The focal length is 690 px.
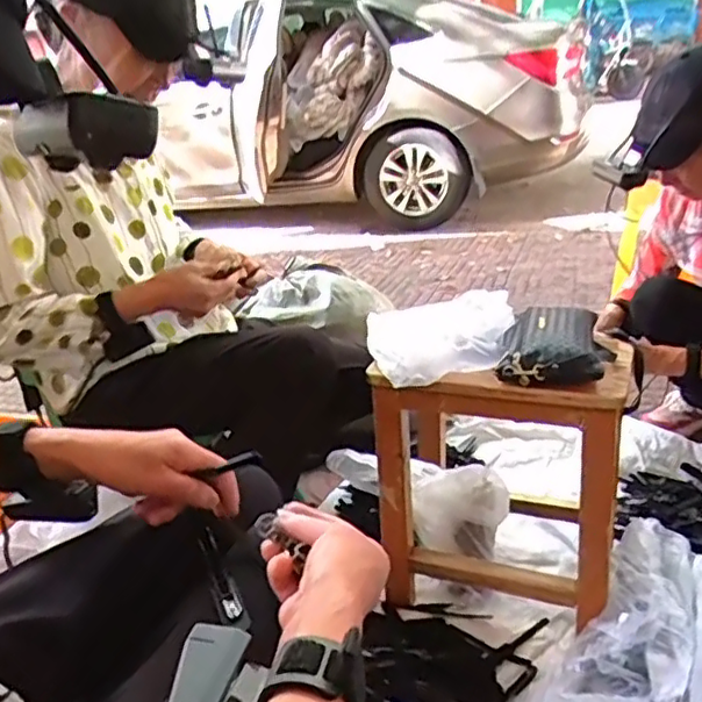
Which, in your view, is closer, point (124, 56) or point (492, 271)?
point (124, 56)

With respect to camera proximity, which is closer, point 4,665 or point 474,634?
point 4,665

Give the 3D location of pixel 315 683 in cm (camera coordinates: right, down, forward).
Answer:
(-1.5, 14.5, 30.2)

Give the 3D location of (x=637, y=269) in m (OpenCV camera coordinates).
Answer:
(0.557, -0.159, 1.345)

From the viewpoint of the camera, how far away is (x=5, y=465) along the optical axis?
51.6 centimetres

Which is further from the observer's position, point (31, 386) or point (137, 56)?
point (31, 386)

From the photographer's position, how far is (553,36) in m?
2.61

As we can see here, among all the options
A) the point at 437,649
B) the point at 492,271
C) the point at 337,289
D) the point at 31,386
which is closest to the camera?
the point at 437,649

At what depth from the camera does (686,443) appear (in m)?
1.25

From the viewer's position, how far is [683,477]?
121.7 cm

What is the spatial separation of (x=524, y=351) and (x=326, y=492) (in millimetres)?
618

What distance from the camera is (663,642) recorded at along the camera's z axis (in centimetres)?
79.1

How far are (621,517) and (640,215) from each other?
2.200ft

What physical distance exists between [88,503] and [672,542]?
78.5 cm

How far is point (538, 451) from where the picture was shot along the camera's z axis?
1.36 metres

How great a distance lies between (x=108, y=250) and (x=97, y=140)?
65.0 centimetres

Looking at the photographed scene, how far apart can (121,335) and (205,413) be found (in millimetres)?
304

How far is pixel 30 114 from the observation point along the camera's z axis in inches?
15.00

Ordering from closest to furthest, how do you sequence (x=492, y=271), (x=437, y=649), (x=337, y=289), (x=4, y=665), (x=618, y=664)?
(x=4, y=665), (x=618, y=664), (x=437, y=649), (x=337, y=289), (x=492, y=271)

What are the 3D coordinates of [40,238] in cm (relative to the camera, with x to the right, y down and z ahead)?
(-40.5, -14.6, 90.1)

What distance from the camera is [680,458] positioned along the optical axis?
1251 millimetres

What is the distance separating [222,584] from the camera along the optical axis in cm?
50.5

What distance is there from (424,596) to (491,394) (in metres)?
0.38
